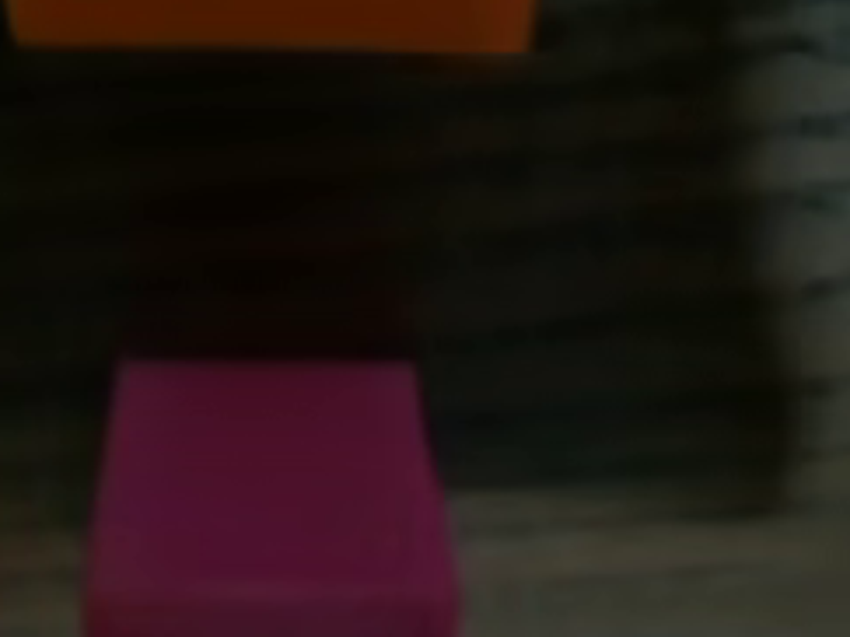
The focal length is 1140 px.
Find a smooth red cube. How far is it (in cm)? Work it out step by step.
Location: (271, 547)
Edges: (89, 591), (456, 591)
Span in pixels = 456 - 89 = 367 px
Real span ≈ 2.5 cm
Depth = focal length × real span / span in pixels = 1140 × 2.5 / 367 = 7.8 cm
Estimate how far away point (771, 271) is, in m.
0.096
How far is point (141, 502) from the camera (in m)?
0.082
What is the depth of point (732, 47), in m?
0.086
